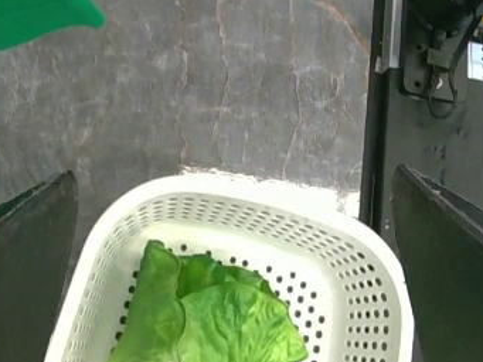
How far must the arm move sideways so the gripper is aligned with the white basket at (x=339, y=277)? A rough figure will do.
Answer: right: 3 inches
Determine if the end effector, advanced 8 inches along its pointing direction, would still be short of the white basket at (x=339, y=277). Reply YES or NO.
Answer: NO
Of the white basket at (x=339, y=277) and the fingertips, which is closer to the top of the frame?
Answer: the fingertips
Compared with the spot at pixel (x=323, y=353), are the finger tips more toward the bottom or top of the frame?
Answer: top
